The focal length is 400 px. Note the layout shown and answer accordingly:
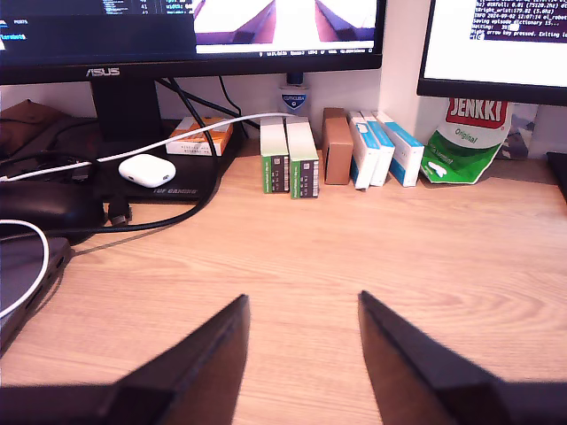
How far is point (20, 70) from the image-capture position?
1.348 feet

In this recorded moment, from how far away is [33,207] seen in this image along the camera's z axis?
375 millimetres

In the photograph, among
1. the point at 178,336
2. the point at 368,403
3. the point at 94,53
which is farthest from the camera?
the point at 94,53

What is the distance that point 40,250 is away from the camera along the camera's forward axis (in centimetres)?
34.7

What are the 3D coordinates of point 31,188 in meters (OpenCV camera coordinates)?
(-0.258, -0.032, 0.396)

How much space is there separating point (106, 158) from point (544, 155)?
0.590 m

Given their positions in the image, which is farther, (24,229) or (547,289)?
(24,229)

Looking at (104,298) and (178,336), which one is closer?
(178,336)

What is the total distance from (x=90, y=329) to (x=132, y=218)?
156mm

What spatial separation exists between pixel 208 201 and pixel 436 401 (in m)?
0.411

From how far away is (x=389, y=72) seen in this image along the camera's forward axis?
1.873 ft

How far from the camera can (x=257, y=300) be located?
0.321 meters

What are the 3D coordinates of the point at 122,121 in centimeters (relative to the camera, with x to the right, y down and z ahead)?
(-23.0, -13.3, 54.1)

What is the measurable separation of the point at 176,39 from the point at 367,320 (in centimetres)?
42.0

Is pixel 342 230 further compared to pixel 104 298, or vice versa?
pixel 342 230

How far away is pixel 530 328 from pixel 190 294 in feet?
0.857

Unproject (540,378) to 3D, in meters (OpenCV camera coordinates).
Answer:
(0.159, 0.102, 0.259)

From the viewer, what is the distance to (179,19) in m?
0.429

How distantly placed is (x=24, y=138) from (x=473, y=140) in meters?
0.602

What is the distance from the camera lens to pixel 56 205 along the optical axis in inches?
14.93

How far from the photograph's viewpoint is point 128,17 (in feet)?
1.361

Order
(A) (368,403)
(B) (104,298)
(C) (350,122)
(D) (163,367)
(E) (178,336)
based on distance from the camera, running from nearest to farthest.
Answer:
(D) (163,367) → (A) (368,403) → (E) (178,336) → (B) (104,298) → (C) (350,122)

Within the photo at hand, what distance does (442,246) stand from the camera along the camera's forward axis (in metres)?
0.388
